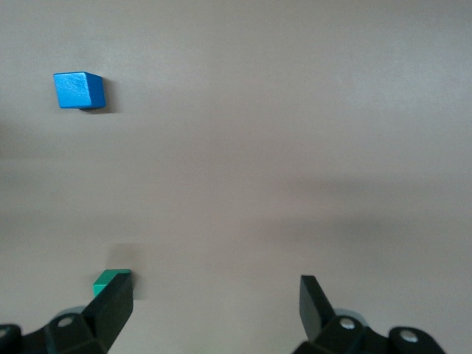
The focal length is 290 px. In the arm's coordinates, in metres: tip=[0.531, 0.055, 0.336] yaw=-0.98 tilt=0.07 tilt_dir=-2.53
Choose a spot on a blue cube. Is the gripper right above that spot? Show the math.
Blue cube: pixel (79, 88)
Going straight down, the gripper lands at: (229, 175)
Gap right in the image ≈ -0.217 m
Gap up in the image ≈ 0.145 m
Image right, in the arm's axes = (cos(yaw), sin(yaw)) = (cos(-0.98), sin(-0.98)) = (0.557, -0.830)
Image up, in the arm's axes = (-sin(yaw), cos(yaw)) = (0.830, 0.557)
Move = gap right × image right + gap up × image up = -0.217 × (0.557, -0.830) + 0.145 × (0.830, 0.557) = (-0.001, 0.261) m
Goal = tip + move = (0.531, 0.055) + (-0.001, 0.261) = (0.530, 0.316) m
Distance to move = √((-0.001)² + 0.261²) = 0.261 m
Lined up (within 0.02 m)? 0.261 ≥ 0.02, so no
